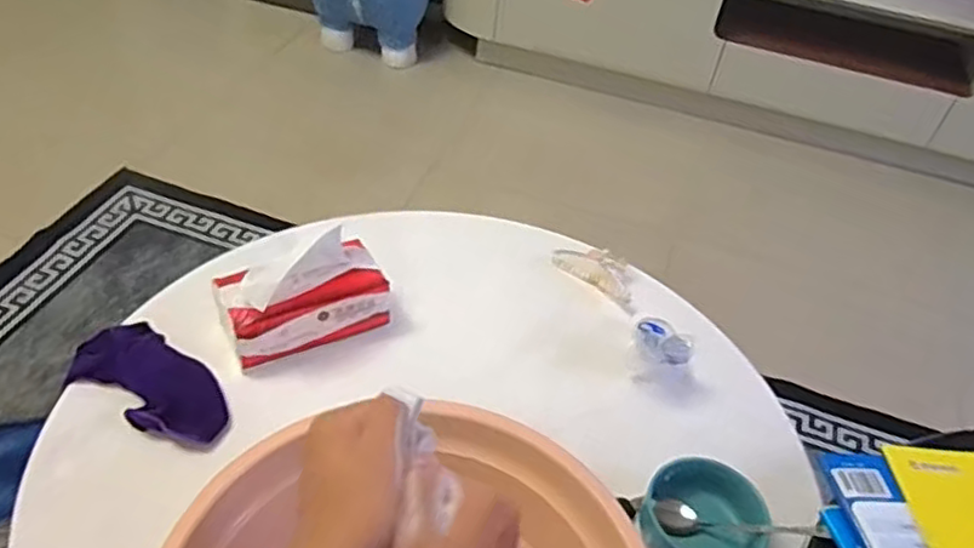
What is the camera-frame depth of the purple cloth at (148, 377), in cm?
78.3
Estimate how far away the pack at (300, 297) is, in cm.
82.4
